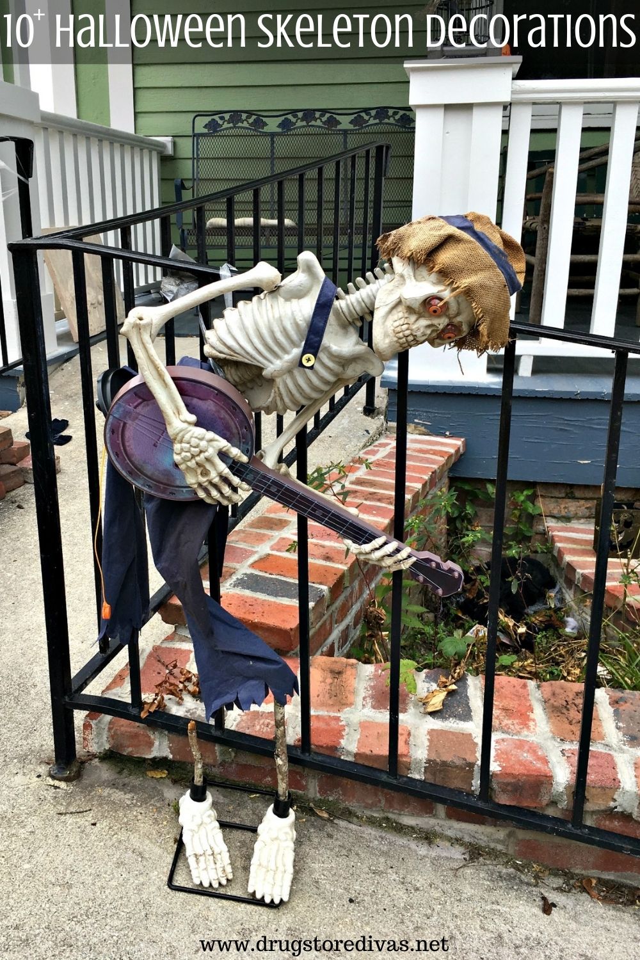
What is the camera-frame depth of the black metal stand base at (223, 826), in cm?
147.6
